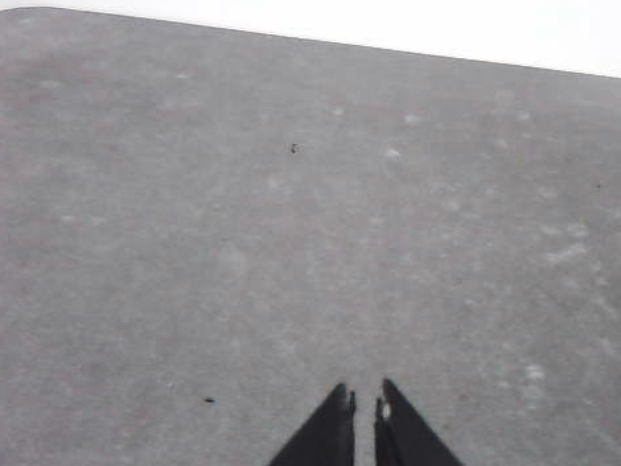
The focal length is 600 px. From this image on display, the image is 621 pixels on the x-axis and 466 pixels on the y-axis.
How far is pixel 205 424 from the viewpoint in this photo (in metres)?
0.25

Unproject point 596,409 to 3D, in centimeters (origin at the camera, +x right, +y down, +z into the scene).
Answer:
(13.2, 8.2, 26.6)

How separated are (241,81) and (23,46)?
8.23 inches

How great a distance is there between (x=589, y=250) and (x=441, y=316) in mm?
133

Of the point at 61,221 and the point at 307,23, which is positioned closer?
the point at 61,221

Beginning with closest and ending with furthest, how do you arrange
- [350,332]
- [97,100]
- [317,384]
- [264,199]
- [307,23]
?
[317,384]
[350,332]
[264,199]
[97,100]
[307,23]

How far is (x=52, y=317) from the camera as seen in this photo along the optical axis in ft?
0.97

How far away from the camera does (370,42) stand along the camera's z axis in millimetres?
701

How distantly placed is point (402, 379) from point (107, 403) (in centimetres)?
12.7

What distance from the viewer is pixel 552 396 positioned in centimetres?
27.1

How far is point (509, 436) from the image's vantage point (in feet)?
0.82

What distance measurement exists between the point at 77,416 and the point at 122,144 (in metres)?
0.25

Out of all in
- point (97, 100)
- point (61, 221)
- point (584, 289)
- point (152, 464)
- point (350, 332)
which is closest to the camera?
point (152, 464)

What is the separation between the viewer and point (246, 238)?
0.36m

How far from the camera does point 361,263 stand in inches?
13.76

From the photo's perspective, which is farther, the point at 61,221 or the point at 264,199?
the point at 264,199

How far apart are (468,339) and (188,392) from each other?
0.14 meters

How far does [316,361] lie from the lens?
281mm

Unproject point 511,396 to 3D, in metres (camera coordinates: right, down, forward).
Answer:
(0.093, 0.076, 0.269)

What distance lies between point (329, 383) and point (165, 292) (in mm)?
102

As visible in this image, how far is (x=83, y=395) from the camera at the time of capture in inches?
10.15

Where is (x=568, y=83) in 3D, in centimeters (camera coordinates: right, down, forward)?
(28.7, -16.7, 65.6)

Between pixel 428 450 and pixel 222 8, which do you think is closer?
pixel 428 450
